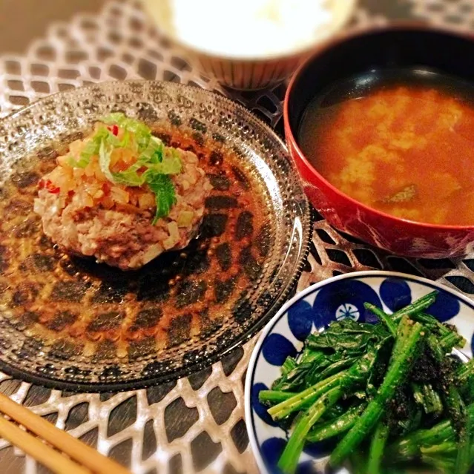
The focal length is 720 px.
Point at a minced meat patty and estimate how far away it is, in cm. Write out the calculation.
Location: (119, 213)
Edges: (35, 211), (202, 213)
Size in the image = √((202 - 35)² + (213 - 211)²) = 167 px
True size ≈ 8.5 cm
Depth = focal length · true size / size in the image = 720 · 8.5 / 167 = 36.6 cm
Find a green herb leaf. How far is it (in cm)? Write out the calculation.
Location: (162, 194)
Edges: (159, 174), (165, 216)
Size in the image = √((165 - 159)² + (216 - 174)²) = 42 px
True size ≈ 2.2 cm
Depth = focal length · true size / size in the image = 720 · 2.2 / 42 = 37.7 cm
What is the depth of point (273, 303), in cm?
35.5
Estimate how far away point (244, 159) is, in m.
0.41
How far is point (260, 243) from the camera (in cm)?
38.4
